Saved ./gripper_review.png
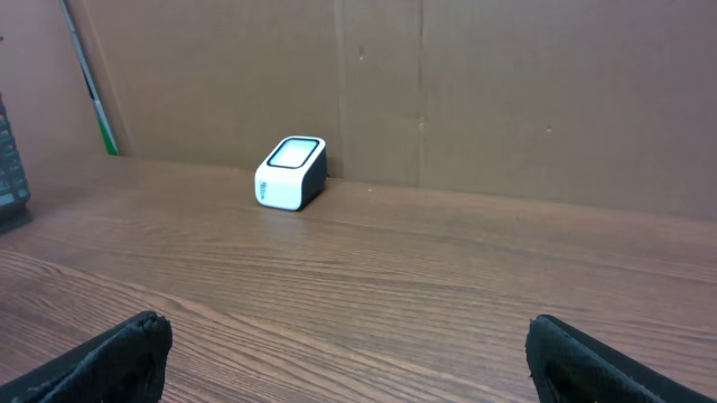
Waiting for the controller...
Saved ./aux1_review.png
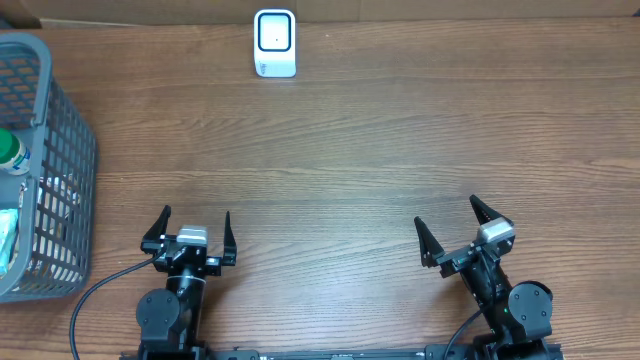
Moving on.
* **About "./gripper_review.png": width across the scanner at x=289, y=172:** 12.1 cm
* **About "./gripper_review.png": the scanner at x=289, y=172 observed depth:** 57.5 cm
